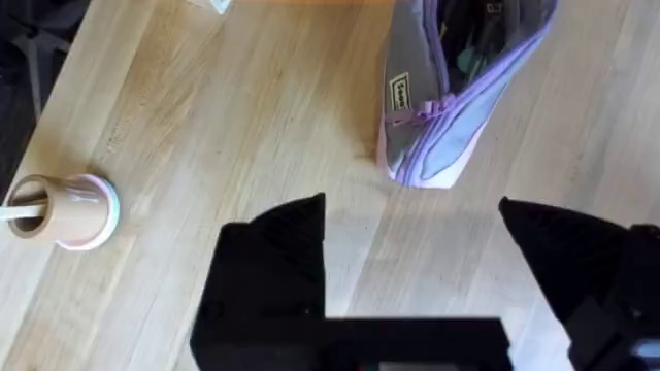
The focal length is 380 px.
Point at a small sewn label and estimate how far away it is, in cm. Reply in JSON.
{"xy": [399, 82], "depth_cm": 30.0}
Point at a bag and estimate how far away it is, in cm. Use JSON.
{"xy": [464, 41], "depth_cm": 33.4}
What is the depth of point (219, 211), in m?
0.377
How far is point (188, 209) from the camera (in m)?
0.384
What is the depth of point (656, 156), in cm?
31.1
